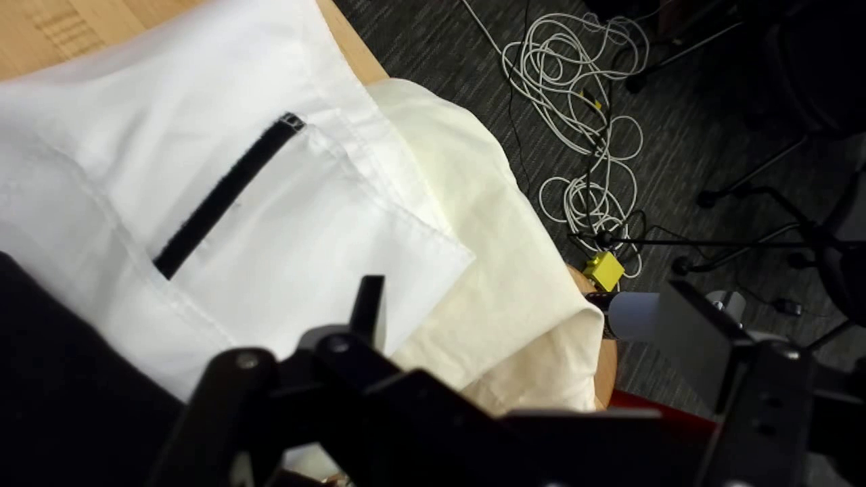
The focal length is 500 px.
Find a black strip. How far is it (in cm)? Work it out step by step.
Location: (226, 195)
Endpoints: (159, 270), (295, 115)
Span in the image = √((295 − 159)² + (270 − 115)²) = 206 px
Actual span ≈ 9.3 cm
Depth = focal length × actual span ÷ span in the image = 500 × 9.3 ÷ 206 = 22.6 cm
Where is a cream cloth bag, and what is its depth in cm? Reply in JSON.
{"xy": [474, 202], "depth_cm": 33.5}
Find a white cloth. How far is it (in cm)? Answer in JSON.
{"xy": [304, 237], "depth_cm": 24.4}
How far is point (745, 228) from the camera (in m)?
1.957
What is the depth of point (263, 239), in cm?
23.3
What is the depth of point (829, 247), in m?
1.447
